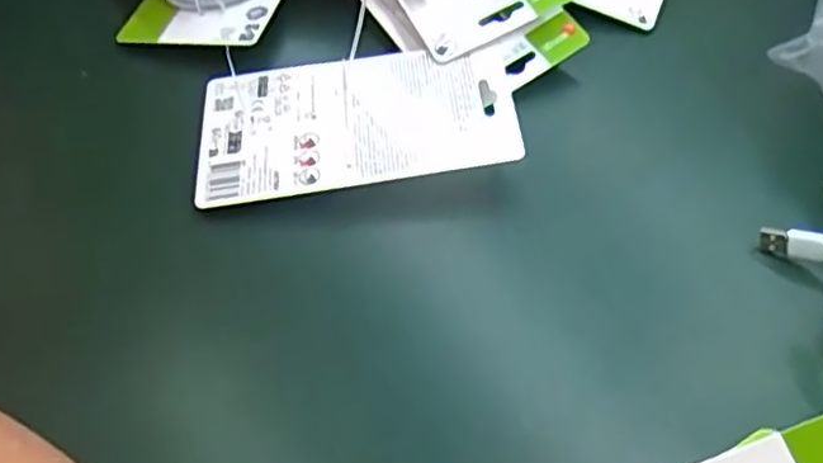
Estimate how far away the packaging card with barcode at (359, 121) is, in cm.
46.2
